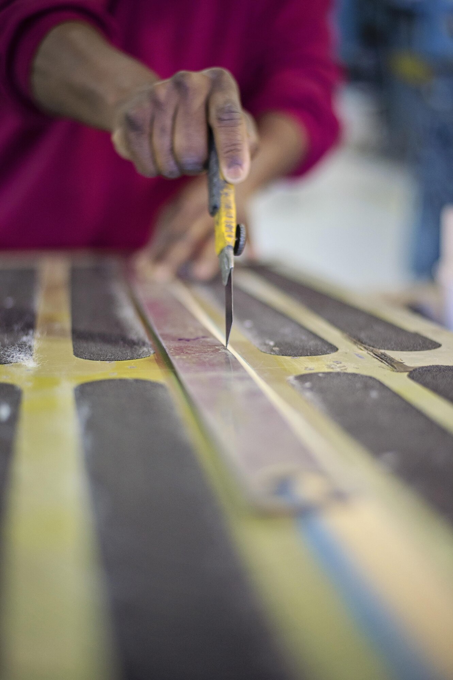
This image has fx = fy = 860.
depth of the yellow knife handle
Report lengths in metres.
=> ~0.56 meters
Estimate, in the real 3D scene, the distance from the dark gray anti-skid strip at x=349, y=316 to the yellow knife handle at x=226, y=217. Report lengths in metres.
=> ~0.14 meters
